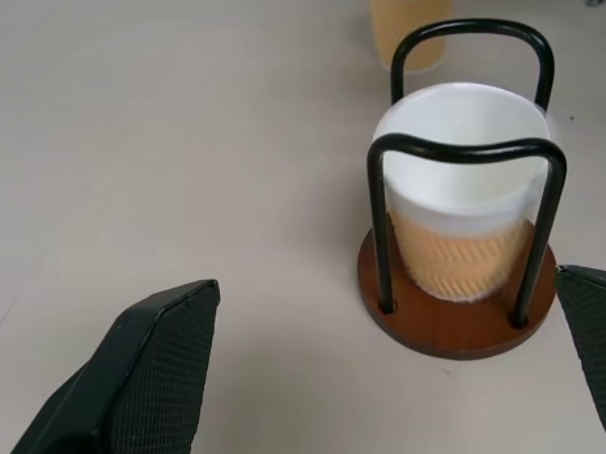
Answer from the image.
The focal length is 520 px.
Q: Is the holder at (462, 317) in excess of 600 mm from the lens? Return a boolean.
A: False
